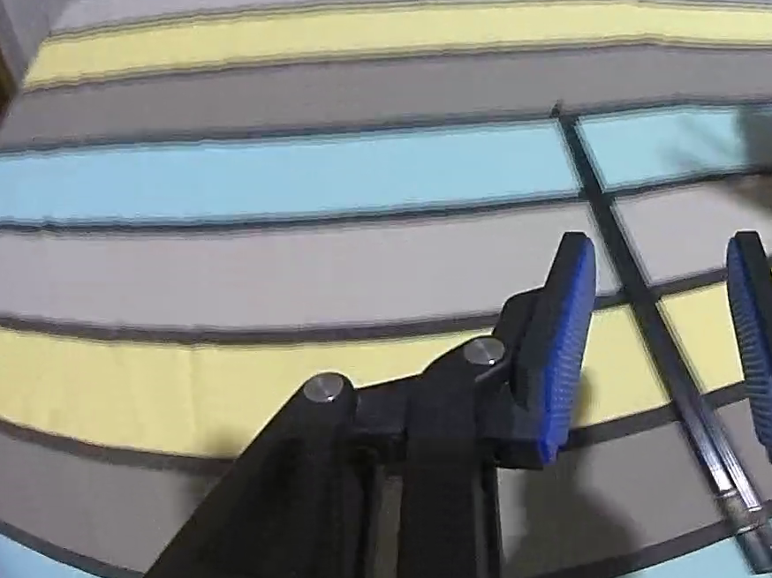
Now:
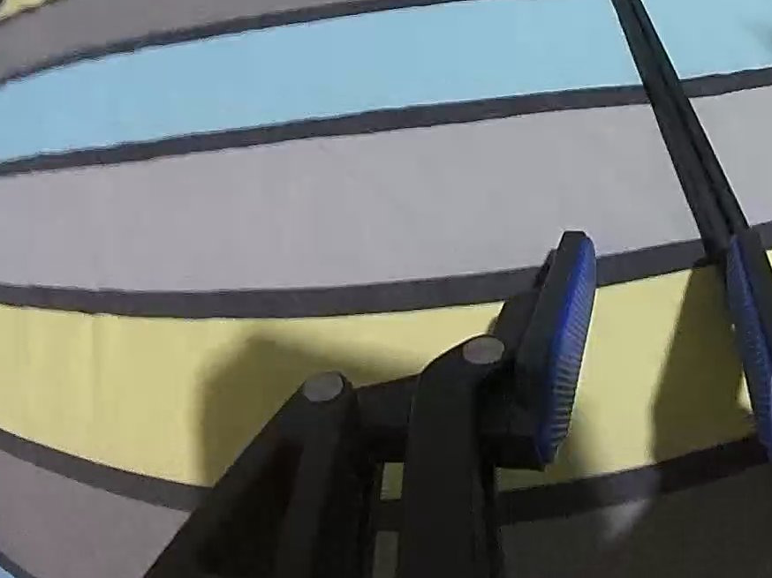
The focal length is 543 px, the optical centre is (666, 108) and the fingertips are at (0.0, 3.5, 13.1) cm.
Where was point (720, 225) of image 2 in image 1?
[635, 280]
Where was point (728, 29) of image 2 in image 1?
[640, 151]
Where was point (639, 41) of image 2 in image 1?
[580, 156]
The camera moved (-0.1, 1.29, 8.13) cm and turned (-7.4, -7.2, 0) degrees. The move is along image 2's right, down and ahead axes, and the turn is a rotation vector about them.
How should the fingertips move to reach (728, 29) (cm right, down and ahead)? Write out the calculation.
In image 1: (640, 151)
Lens distortion: small
Without the rotation = (640, 151) rotated by (7.4, 7.2, 0) degrees = (708, 81)
Disparity in y = 81 - 29 = 52 px
Pixels from centre = 81 - 108 = -27 px
Depth = (focal length * move down - pixels from centre * move ahead) / disparity = (543 * 1.29 - (-27) * 8.13) / 52 = (700.47 - (-219.51)) / 52 = 919.98 / 52 = 17.7 cm
Right of the camera = (x - centre x) * depth / focal length = (728 - 666) * 17.7 / 543 = 2.0 cm
Down from the camera = (y - centre y) * depth / focal length = (29 - 108) * 17.7 / 543 = -2.6 cm
Offset = (right, down, depth) - fingertips = (2.0, -2.6, 17.7) - (0.0, 3.5, 13.1) = (2.0, -6.1, 4.6) cm
If I closed now, would that point be between the fingertips? no
